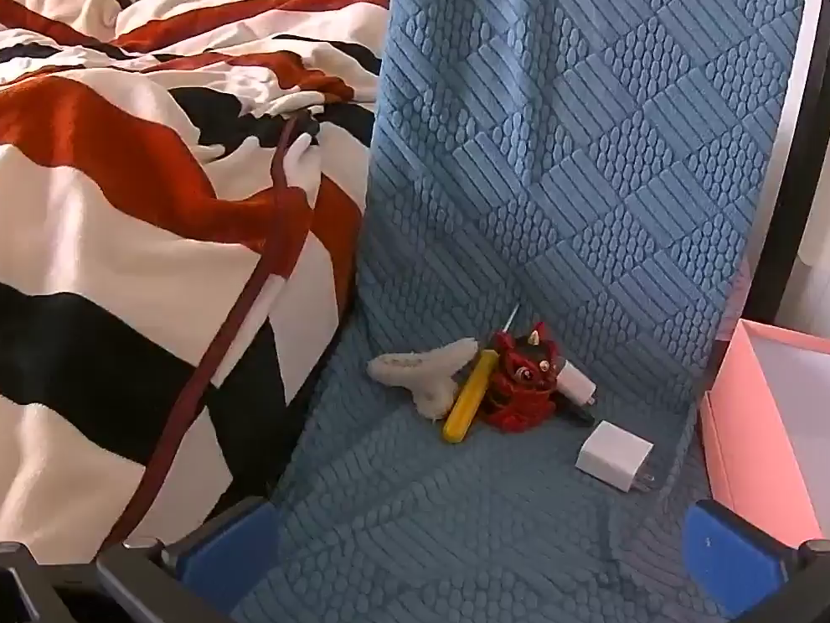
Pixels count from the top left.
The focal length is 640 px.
Prompt: The yellow-handled screwdriver at pixel 472,394 is how far from the camera?
Options: 78.5 centimetres | 55.2 centimetres
Response: 55.2 centimetres

Prompt: Grasp planning: width of the white charger cube at pixel 611,454?
Options: 33.0 centimetres | 5.3 centimetres | 17.9 centimetres | 9.7 centimetres
Response: 5.3 centimetres

Prompt: What's the camera's distance to the blue quilted bed cover at pixel 598,7?
Options: 46.4 centimetres | 95.8 centimetres
Response: 46.4 centimetres

